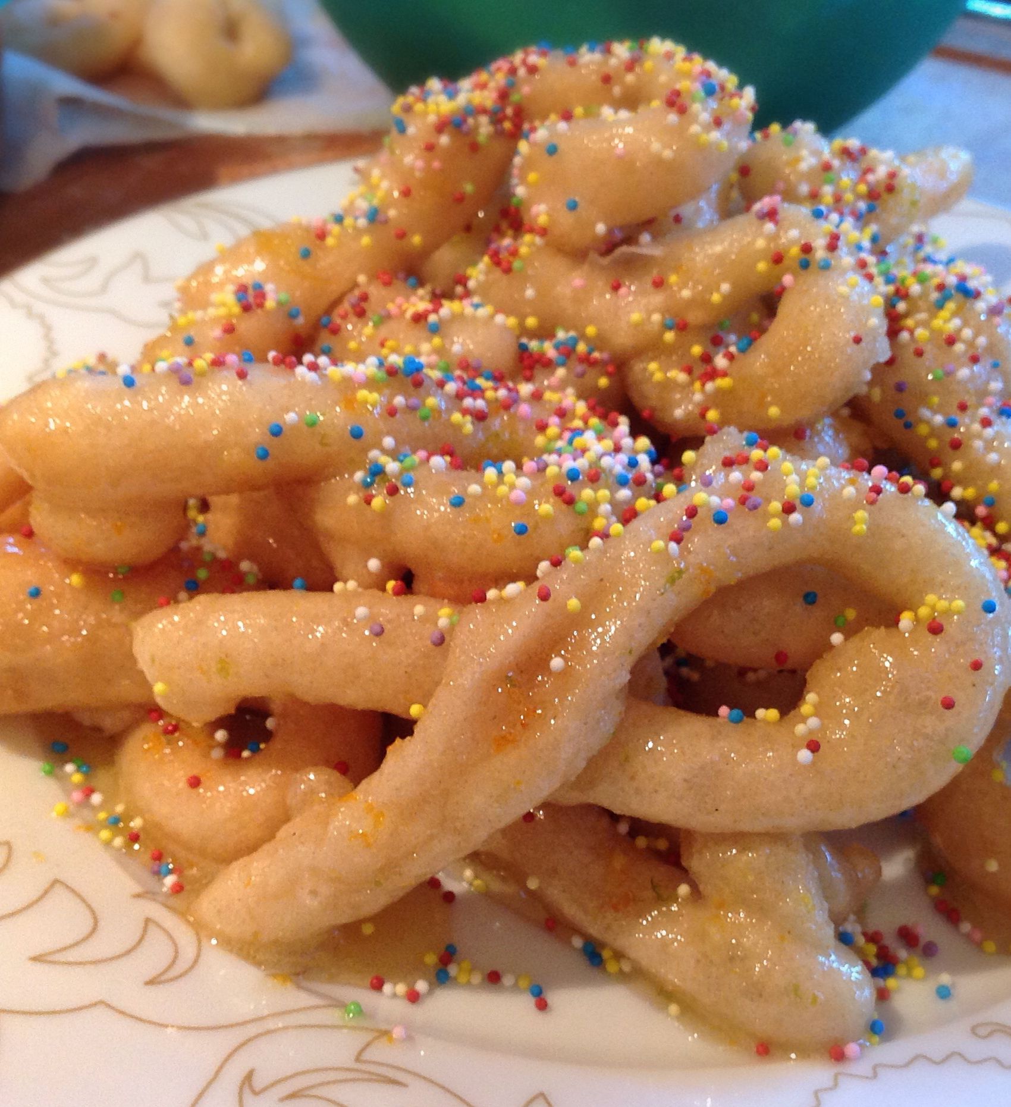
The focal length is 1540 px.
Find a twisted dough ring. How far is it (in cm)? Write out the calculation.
Position in the image: (600, 641)
Edges: (201, 900), (999, 614)
Size in the image = sqrt((999 - 201)^2 + (900 - 614)^2) = 848 px
True size ≈ 8.7 cm
Depth = focal length * true size / size in the image = 1540 * 8.7 / 848 = 15.8 cm
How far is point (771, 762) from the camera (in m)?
0.159
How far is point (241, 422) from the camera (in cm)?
16.6
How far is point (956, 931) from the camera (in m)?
0.179
